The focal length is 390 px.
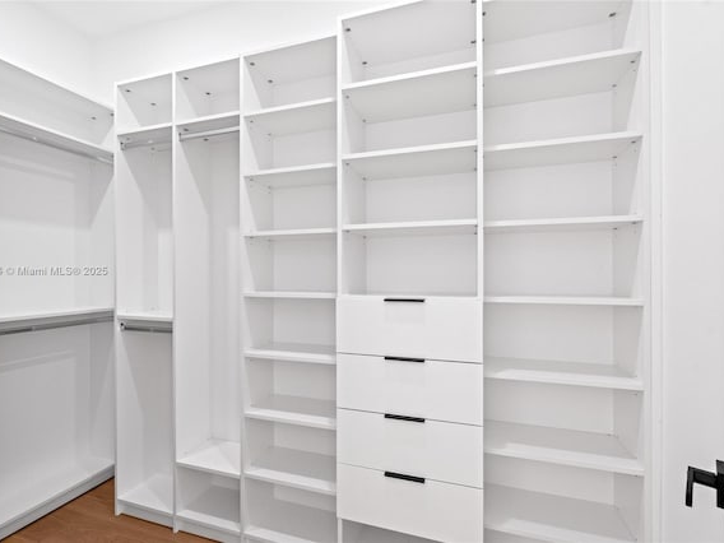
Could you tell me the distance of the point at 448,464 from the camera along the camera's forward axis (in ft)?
5.09

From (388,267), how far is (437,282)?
27cm

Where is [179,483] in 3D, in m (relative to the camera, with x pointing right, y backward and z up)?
(-0.98, -2.06, -1.13)

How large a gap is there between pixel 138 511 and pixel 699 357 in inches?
106

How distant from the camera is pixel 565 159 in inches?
68.1

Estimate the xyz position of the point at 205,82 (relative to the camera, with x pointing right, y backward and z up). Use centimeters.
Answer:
(-88, -218, 107)

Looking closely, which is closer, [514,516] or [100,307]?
[514,516]

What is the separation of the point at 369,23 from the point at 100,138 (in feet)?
6.59

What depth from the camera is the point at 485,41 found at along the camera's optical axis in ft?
6.04

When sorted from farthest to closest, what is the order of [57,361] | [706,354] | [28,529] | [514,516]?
[57,361]
[28,529]
[514,516]
[706,354]

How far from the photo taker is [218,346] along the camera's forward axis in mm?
2354

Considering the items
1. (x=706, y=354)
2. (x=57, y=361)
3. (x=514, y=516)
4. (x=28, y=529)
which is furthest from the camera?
(x=57, y=361)

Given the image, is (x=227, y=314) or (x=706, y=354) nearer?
(x=706, y=354)

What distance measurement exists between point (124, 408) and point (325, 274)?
1420 mm

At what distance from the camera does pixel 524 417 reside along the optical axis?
1824 mm

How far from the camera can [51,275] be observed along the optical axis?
2.35 metres

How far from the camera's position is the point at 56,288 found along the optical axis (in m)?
2.38

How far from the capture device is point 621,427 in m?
1.64

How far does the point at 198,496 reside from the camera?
220cm

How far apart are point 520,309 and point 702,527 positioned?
928 mm

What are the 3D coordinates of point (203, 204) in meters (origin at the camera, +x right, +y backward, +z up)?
(-0.94, -2.29, 0.40)

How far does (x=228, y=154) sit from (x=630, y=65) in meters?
2.01
